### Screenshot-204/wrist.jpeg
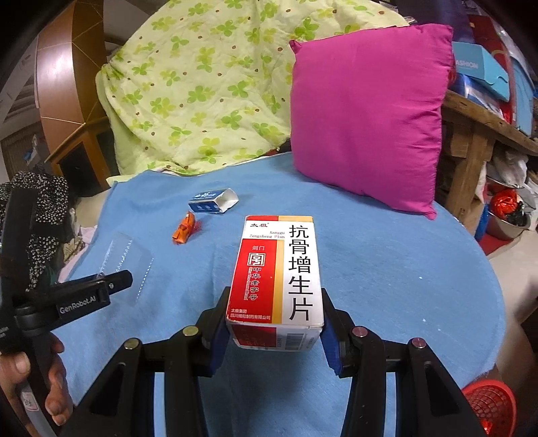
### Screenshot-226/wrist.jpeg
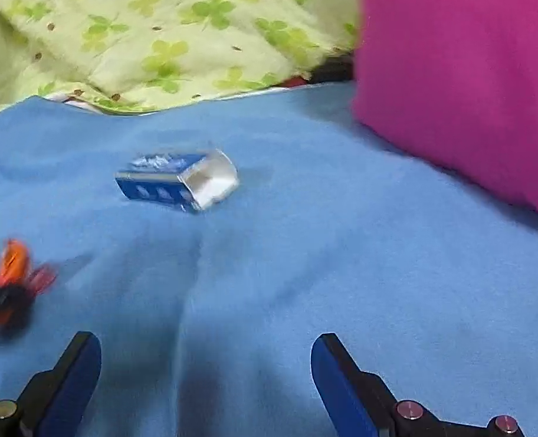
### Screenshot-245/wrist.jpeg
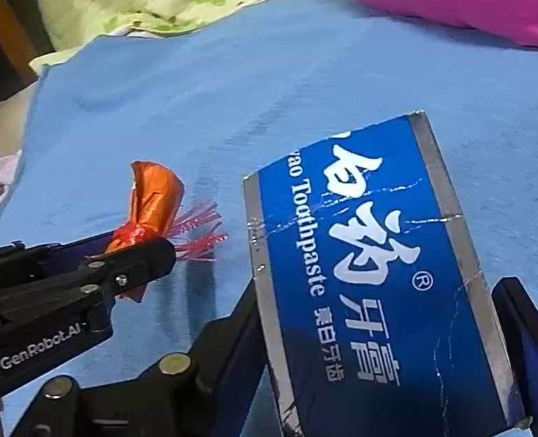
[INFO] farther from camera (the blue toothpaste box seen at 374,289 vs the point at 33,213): the point at 33,213
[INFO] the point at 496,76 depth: 318 mm
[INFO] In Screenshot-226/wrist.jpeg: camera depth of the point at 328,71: 705 mm
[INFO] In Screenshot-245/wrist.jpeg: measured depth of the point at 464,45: 363 mm
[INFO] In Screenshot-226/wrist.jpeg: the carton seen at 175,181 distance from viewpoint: 274 mm
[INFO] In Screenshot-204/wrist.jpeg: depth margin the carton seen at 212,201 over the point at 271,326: 307 mm
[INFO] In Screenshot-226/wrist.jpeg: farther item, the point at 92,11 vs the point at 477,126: the point at 92,11
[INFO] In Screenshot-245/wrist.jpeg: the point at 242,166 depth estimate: 390 mm
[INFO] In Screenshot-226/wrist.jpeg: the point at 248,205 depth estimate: 307 mm
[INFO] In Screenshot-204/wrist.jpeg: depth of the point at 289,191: 445 mm
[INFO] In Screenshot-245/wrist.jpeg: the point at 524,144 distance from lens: 264 mm
